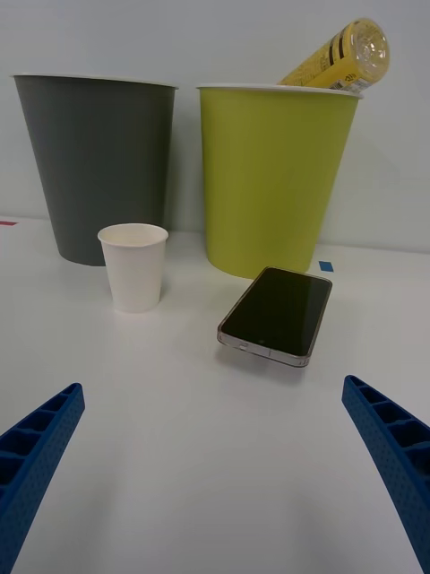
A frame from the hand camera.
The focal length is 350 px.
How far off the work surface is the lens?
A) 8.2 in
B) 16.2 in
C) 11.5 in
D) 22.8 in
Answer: A
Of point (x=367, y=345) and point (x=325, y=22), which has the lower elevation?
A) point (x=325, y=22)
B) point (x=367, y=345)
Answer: B
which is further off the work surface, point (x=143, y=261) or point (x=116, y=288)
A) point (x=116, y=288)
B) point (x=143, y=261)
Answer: B
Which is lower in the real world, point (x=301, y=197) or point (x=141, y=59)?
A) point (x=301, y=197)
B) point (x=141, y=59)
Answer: A
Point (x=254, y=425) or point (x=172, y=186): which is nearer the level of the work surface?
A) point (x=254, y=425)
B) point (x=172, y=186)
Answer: A
